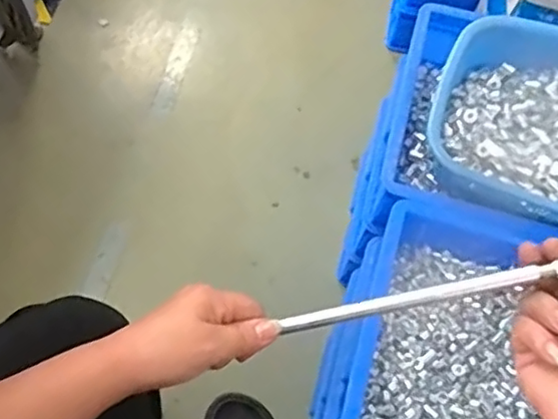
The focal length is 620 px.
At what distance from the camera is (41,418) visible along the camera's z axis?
15.59 inches

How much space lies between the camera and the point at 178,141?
1.111 metres

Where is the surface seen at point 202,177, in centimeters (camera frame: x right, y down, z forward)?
(-13.8, -5.6, 108.2)

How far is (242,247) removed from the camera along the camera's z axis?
1021 millimetres

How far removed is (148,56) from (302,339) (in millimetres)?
617

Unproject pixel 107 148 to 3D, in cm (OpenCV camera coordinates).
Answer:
(-31.1, -10.9, 108.7)

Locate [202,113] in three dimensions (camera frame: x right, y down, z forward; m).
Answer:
(-0.146, -0.178, 1.140)

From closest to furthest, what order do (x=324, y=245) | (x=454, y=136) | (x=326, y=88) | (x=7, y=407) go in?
(x=7, y=407)
(x=454, y=136)
(x=324, y=245)
(x=326, y=88)

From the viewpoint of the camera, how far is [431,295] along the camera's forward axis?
1.470 feet

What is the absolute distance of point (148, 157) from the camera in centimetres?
108.9

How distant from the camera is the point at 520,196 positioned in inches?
29.22

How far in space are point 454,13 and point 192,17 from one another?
1.833 ft

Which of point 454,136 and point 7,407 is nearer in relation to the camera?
point 7,407

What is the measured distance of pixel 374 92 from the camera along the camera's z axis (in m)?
1.193

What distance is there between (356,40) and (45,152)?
25.27 inches

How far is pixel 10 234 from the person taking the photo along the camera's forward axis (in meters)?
0.995

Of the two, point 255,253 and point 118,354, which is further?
point 255,253

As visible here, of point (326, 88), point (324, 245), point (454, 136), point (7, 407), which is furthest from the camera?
point (326, 88)

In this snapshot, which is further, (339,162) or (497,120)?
(339,162)

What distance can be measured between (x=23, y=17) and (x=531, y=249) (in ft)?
2.989

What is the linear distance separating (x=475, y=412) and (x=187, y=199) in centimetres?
55.8

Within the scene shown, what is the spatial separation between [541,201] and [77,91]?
2.609 ft

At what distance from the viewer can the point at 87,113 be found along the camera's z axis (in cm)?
110.8
